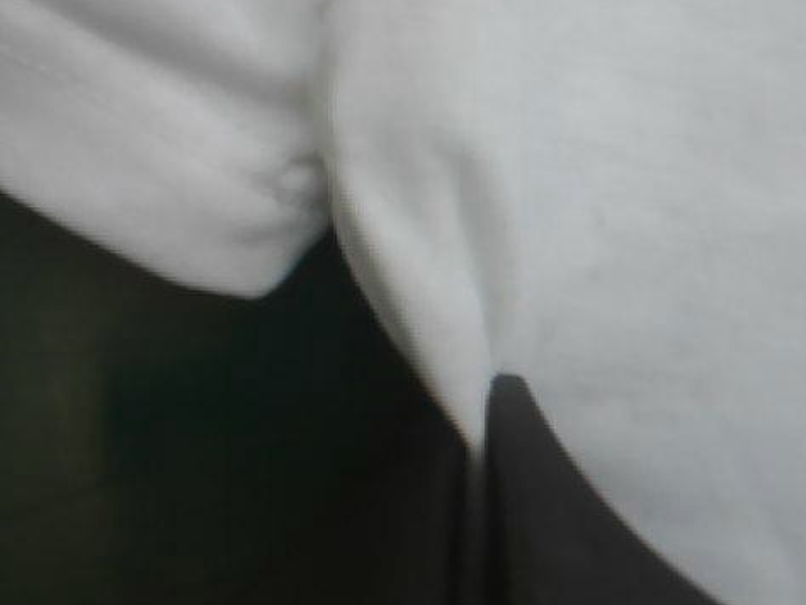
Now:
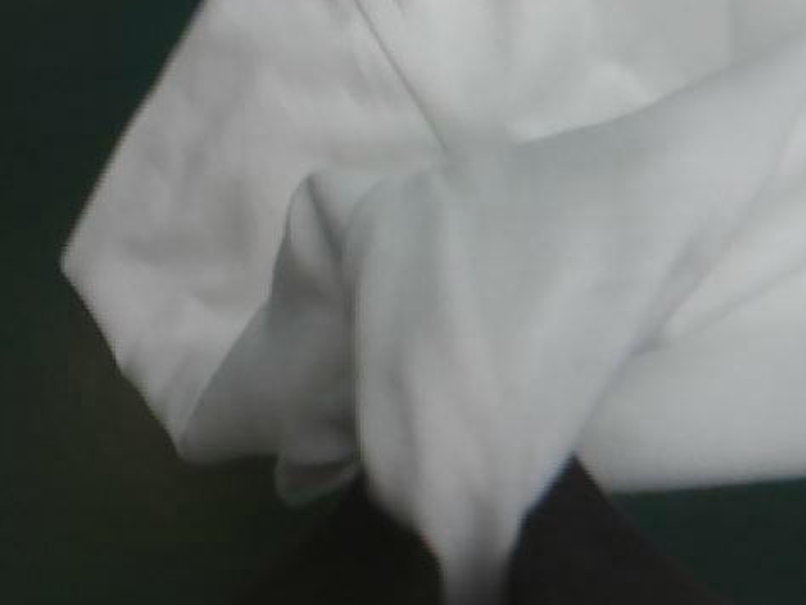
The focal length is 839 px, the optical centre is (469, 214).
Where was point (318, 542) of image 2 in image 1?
on the gripper
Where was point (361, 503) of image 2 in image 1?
on the gripper
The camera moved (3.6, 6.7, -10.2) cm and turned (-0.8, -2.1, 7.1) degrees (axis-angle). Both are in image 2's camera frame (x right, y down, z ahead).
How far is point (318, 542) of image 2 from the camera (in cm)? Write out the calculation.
Same point in image 1: it moves with the camera, so can't triangulate
Estimated depth: about 7.7 cm
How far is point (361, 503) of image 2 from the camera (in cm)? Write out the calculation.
Same point in image 1: it moves with the camera, so can't triangulate
Estimated depth: about 8.3 cm
